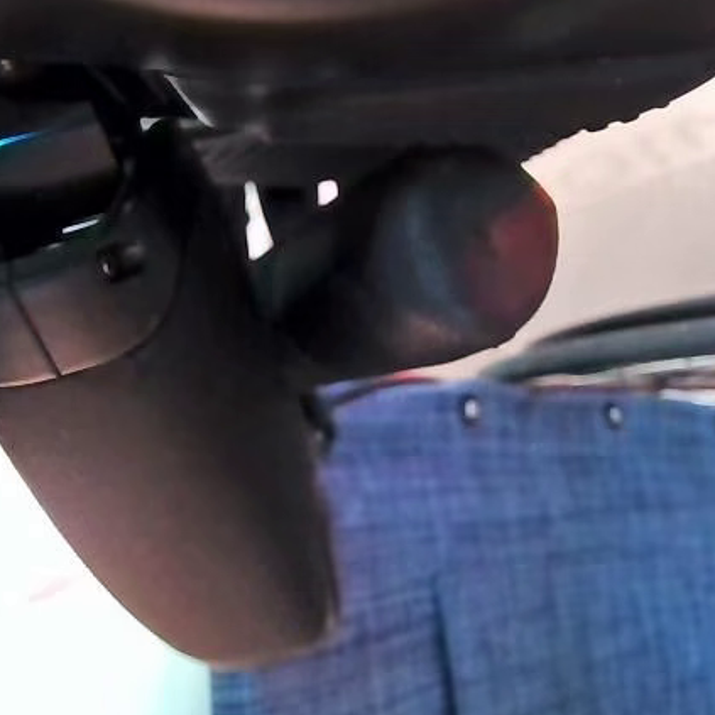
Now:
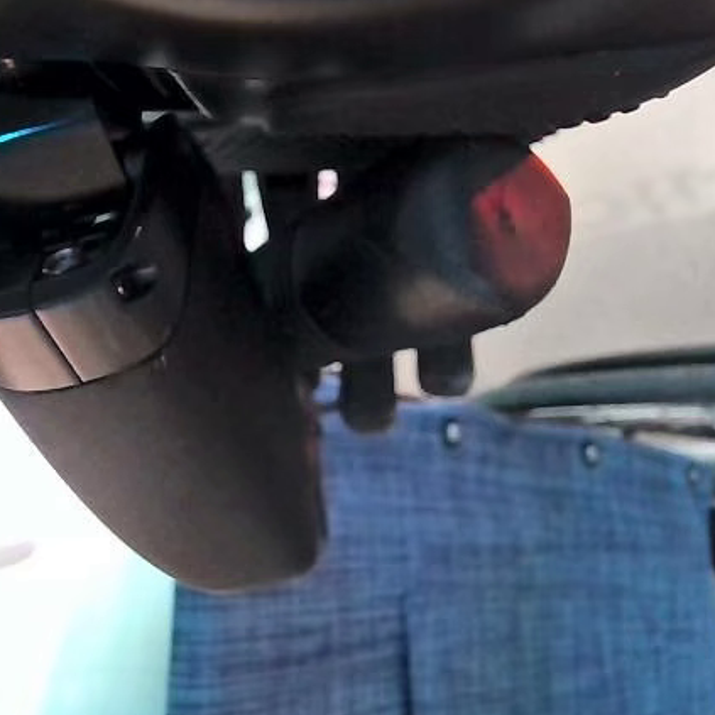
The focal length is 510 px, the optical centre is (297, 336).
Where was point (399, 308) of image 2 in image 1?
moved
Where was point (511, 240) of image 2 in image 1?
moved
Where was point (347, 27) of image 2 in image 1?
on the gripper
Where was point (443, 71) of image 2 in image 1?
on the gripper
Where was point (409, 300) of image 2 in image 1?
moved
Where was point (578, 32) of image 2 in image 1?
on the gripper
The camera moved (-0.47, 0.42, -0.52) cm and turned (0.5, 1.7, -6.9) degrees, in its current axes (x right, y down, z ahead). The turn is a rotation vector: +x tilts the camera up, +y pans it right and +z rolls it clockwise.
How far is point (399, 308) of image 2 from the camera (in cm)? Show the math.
Match in image 1: it moved, so can't triangulate
Depth ≈ 7.2 cm
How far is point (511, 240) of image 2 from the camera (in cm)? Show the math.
Match in image 1: it moved, so can't triangulate
Depth ≈ 6.7 cm
